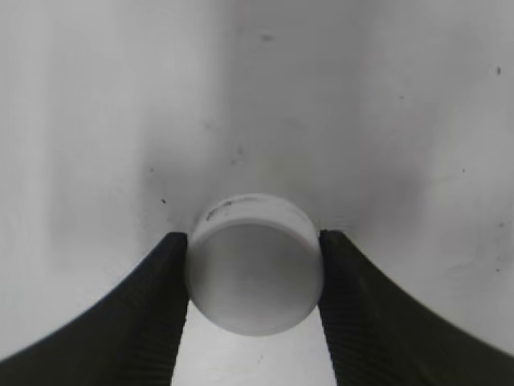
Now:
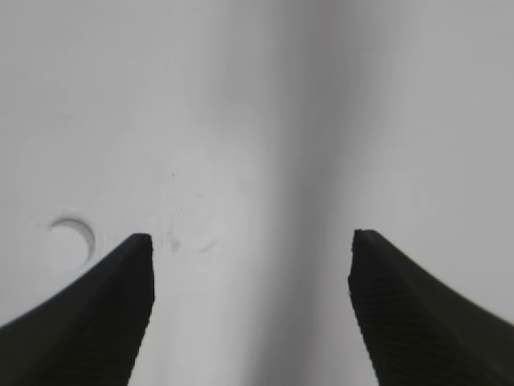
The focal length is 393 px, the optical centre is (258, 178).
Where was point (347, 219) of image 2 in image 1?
out of view
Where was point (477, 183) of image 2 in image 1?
out of view
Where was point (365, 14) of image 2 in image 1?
out of view
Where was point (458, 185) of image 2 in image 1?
out of view
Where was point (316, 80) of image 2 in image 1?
out of view
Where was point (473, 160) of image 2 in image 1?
out of view
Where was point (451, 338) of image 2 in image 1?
on the gripper
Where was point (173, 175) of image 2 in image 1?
out of view
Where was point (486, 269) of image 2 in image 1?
out of view
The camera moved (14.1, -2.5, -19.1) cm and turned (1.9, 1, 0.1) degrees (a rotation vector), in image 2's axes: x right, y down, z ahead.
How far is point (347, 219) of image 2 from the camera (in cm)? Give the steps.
Match in image 1: out of view, so can't triangulate
Estimated depth ≈ 30.8 cm
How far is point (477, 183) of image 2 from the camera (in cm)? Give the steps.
Match in image 1: out of view, so can't triangulate
Estimated depth ≈ 30.0 cm
